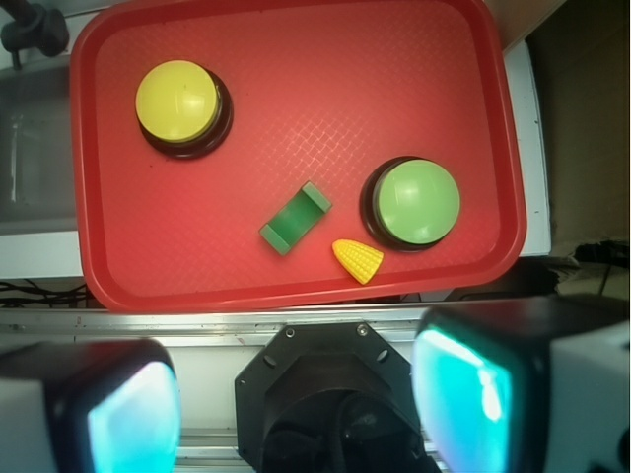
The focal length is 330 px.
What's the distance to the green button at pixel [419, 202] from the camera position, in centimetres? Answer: The green button at pixel [419, 202] sits 26.9 centimetres from the camera.
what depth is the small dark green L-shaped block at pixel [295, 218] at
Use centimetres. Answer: Looking through the camera, the small dark green L-shaped block at pixel [295, 218] is about 28.6 centimetres away.
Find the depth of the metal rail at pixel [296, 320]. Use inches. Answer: In camera coordinates, the metal rail at pixel [296, 320] has a depth of 11.1 inches.
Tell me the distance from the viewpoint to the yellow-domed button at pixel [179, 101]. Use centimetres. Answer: Looking through the camera, the yellow-domed button at pixel [179, 101] is about 26.6 centimetres away.
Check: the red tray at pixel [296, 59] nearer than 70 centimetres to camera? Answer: yes
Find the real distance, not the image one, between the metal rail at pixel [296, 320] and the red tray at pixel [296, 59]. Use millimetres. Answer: The distance from the metal rail at pixel [296, 320] to the red tray at pixel [296, 59] is 244 millimetres.
